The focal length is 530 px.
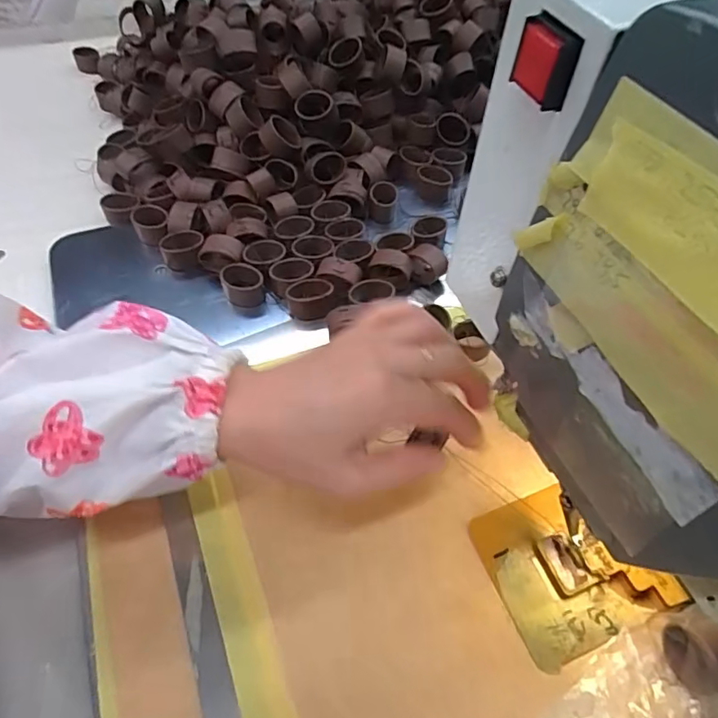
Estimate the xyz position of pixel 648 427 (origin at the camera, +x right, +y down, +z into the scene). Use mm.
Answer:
(78, 18, 139)

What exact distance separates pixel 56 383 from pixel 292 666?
17.1cm

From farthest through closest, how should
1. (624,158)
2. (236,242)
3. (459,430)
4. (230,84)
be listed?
(230,84)
(236,242)
(459,430)
(624,158)

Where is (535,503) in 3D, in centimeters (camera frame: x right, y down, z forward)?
(10.2, 8.3, 30.4)

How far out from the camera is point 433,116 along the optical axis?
50.0cm

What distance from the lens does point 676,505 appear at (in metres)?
0.138

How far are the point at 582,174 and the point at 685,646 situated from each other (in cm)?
23.9

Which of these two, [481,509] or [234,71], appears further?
[234,71]

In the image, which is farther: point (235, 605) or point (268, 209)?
point (268, 209)

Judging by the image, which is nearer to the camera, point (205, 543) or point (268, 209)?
point (205, 543)

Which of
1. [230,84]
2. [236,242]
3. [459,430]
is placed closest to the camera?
[459,430]

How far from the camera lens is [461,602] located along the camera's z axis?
276mm

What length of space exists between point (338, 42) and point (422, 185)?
0.492 ft

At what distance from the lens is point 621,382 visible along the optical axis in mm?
143

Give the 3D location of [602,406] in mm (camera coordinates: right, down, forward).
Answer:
(72, 14, 154)

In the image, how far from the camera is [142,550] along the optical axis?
0.286m

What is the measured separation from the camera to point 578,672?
0.258 meters

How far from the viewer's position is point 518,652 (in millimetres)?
264

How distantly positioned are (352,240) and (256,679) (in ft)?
0.939

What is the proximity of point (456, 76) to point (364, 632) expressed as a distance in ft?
1.540

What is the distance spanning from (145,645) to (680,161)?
0.293m

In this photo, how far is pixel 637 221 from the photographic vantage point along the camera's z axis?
0.409ft

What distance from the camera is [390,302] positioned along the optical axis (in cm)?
27.7
